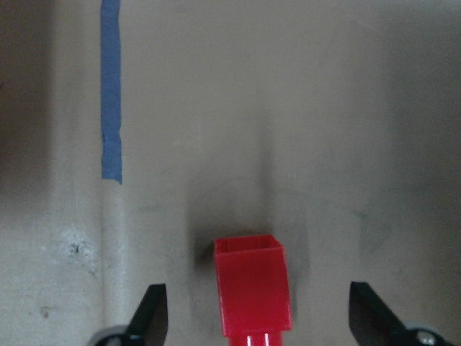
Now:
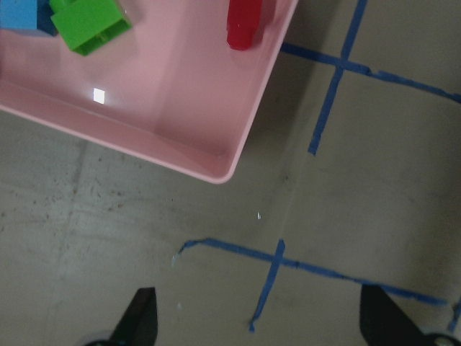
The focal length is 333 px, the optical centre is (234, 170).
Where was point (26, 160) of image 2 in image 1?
out of view
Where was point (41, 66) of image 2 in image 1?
out of view
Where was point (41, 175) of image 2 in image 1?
out of view
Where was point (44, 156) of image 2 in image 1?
out of view
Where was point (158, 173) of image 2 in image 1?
out of view
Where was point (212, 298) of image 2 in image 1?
out of view
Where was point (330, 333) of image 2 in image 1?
out of view
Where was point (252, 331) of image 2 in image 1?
out of view
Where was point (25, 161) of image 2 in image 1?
out of view
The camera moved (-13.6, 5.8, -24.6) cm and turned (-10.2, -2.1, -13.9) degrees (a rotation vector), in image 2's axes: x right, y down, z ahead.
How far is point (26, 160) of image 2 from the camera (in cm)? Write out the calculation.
In image 1: out of view, so can't triangulate
Estimated depth: about 40.5 cm
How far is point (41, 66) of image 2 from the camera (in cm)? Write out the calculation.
In image 1: out of view, so can't triangulate
Estimated depth: about 37.5 cm
